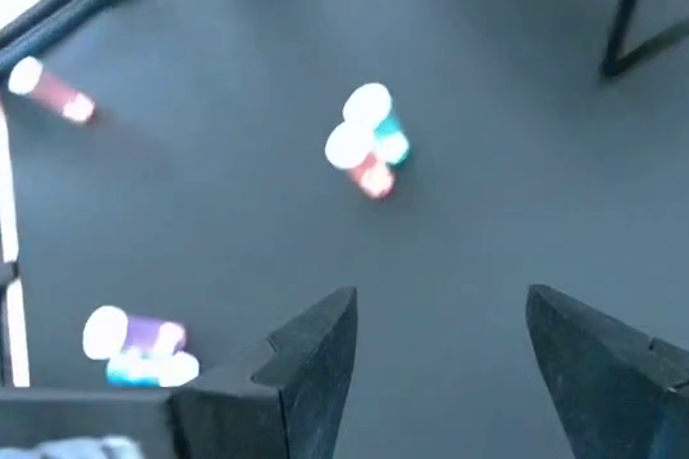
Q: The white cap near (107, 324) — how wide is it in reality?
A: 2.7 centimetres.
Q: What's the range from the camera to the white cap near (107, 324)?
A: 25.6 centimetres.
